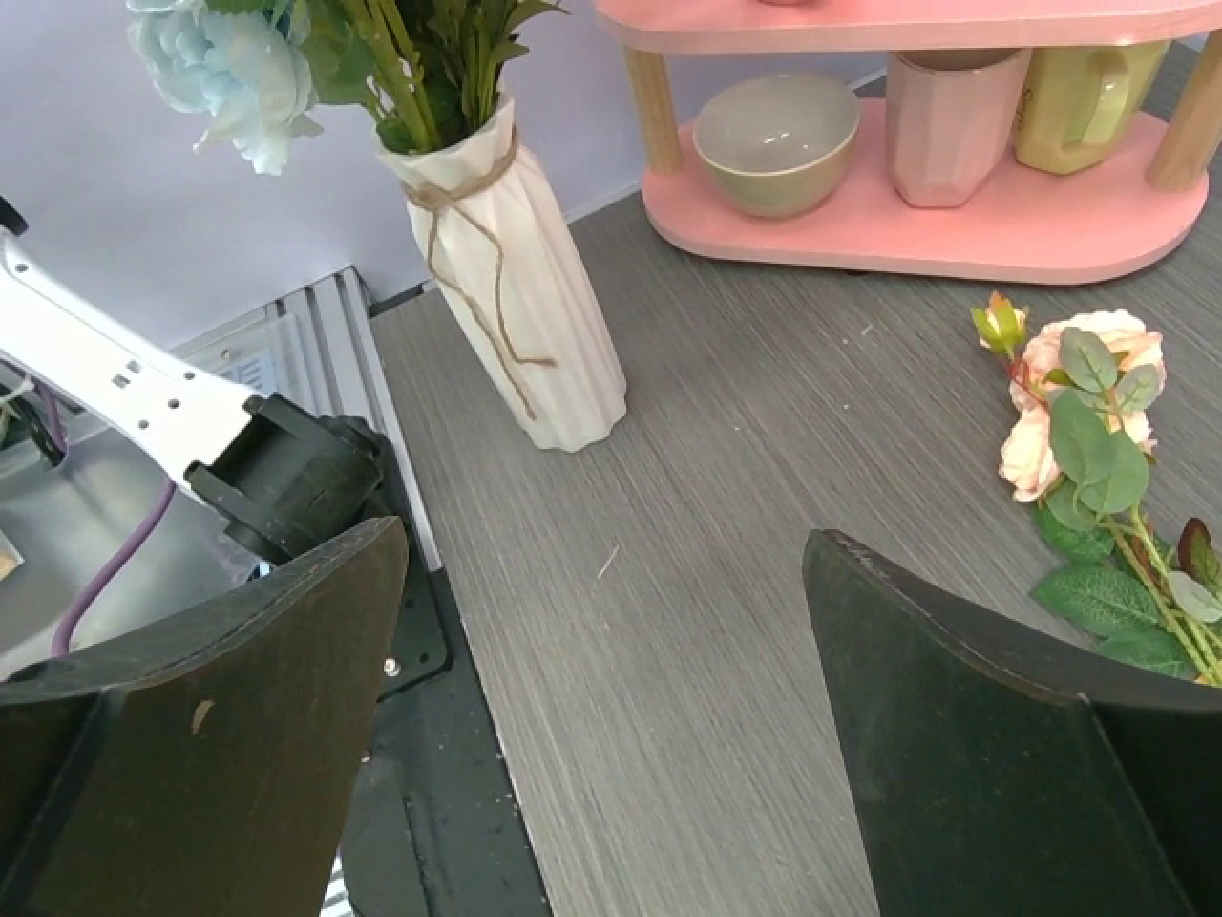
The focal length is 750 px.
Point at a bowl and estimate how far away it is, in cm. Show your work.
Position in the image: (774, 138)
Edge pixels: (710, 179), (860, 103)
Apparent span = sqrt((860 - 710)^2 + (179 - 103)^2) = 168 px
True span ≈ 11.4 cm
Distance from the camera = focal length * true span / apparent span = 750 * 11.4 / 168 = 50.9 cm
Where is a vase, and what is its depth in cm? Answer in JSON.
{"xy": [489, 228], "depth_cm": 36.0}
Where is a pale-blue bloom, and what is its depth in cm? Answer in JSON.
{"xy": [231, 67], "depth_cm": 22.9}
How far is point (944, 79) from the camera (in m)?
0.430
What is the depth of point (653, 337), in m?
0.562
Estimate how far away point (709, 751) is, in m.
0.397
